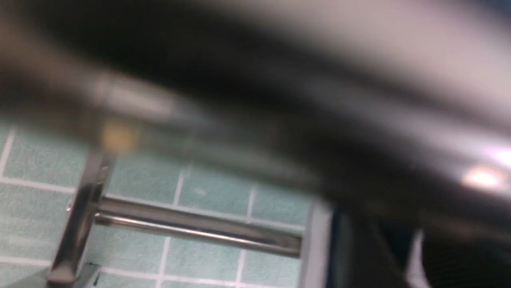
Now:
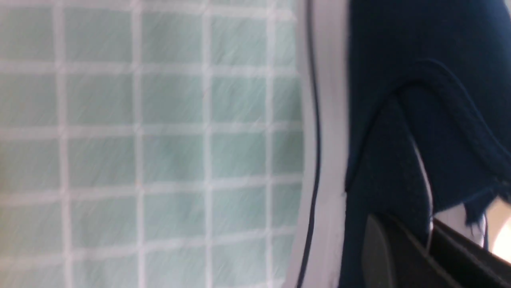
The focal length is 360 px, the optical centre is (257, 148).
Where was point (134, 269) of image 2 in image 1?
out of view
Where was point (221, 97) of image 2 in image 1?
out of view
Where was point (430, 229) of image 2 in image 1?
on the gripper
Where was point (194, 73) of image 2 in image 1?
out of view
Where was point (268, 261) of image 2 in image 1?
out of view
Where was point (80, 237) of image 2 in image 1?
out of view
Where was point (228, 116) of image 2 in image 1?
out of view
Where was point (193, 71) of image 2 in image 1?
out of view
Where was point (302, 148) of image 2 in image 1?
out of view
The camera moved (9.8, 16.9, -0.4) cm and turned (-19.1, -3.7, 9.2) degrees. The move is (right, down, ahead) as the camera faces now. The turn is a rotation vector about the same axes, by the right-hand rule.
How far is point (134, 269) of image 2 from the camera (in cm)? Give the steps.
Same point in image 1: out of view, so can't triangulate
Estimated depth ~ 26.0 cm
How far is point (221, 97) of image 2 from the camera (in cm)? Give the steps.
Same point in image 1: out of view, so can't triangulate
Estimated depth ~ 26.9 cm
